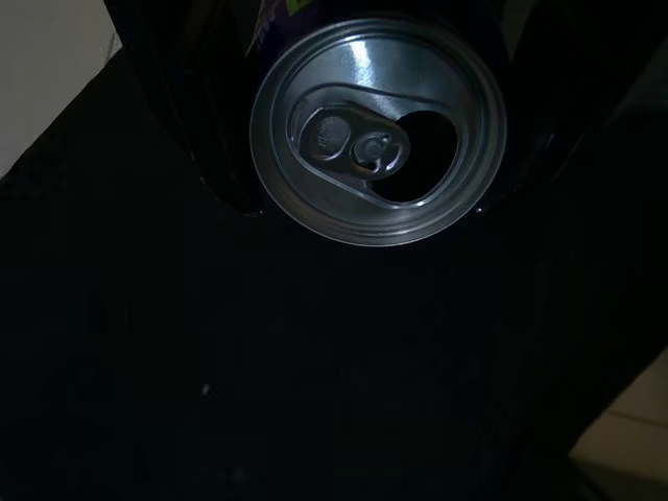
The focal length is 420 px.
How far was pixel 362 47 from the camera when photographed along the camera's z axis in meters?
0.07

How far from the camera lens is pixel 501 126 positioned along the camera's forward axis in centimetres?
7.8

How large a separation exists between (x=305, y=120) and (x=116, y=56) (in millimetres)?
813

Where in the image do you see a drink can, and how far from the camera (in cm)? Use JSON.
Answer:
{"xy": [378, 130], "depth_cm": 7.9}

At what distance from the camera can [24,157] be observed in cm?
70.0

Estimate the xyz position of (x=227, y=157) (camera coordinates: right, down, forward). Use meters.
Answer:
(-0.020, -0.019, 0.076)

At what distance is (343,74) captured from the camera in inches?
2.80

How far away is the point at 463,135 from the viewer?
79 mm

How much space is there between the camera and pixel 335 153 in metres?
0.08

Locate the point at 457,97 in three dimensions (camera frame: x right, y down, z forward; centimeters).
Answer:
(2.2, -2.9, 7.5)

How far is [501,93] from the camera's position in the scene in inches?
2.91

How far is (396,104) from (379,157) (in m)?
0.01

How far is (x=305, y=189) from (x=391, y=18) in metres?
0.04

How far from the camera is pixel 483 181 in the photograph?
85 mm

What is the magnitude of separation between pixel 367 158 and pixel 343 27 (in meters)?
0.02
